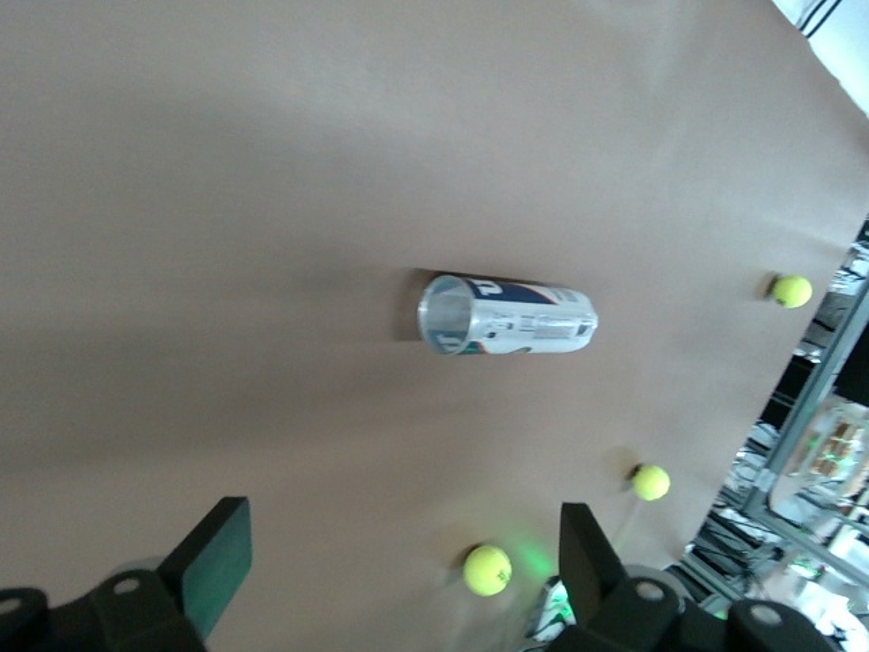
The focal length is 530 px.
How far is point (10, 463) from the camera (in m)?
0.355
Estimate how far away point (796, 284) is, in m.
1.065
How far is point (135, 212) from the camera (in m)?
0.339
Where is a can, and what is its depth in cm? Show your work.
Pixel: (466, 315)
Edges: (507, 283), (507, 353)
Size in pixels = 353 - 283 = 70 px
Physical size ≈ 6.9 cm
Distance = focal length × physical size / size in pixels = 530 × 6.9 / 70 = 52.2 cm
